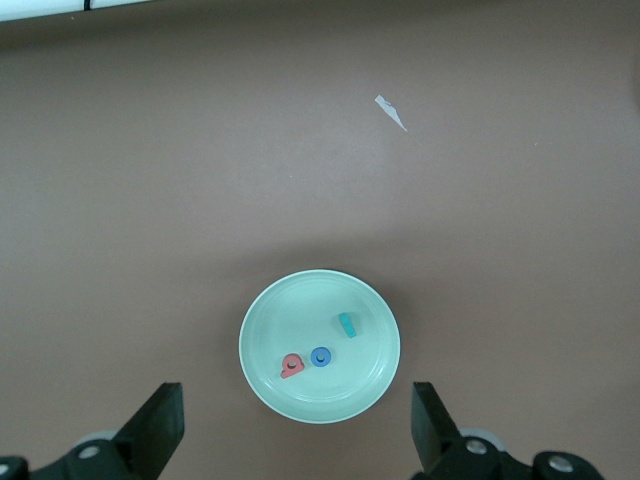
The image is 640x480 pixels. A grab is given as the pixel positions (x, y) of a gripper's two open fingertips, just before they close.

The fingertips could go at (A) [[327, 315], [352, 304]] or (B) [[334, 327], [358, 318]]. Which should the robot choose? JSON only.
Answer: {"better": "B", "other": "slips"}

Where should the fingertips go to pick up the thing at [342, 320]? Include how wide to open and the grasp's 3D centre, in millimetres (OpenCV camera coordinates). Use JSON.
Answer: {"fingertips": [[335, 330], [359, 318]], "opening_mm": 34, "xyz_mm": [31, 102, 495]}

